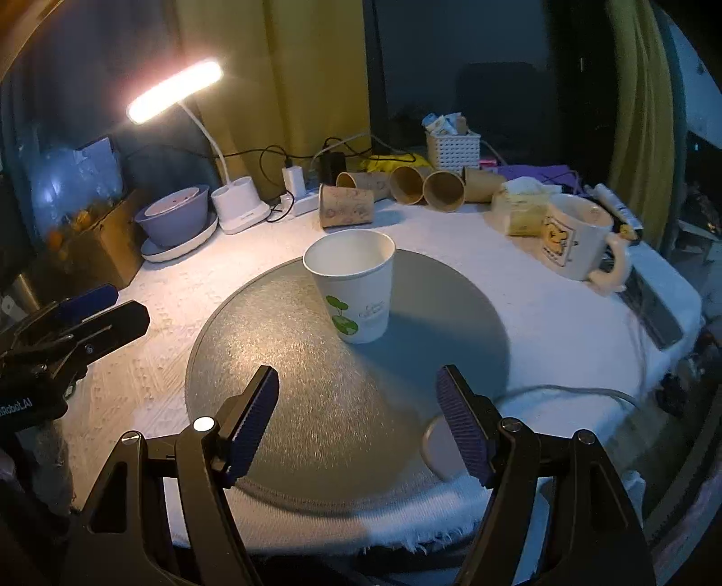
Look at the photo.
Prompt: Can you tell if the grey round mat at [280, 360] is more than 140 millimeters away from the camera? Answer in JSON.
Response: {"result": true}

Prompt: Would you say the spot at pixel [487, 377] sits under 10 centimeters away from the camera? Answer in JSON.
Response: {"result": false}

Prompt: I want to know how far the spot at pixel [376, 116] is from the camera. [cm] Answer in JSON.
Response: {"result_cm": 53.8}

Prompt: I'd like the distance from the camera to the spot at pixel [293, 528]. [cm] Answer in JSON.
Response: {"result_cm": 13.1}

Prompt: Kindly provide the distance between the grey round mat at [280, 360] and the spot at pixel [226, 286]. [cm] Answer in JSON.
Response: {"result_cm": 16.5}

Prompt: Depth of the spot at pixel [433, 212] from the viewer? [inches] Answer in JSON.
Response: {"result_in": 17.5}

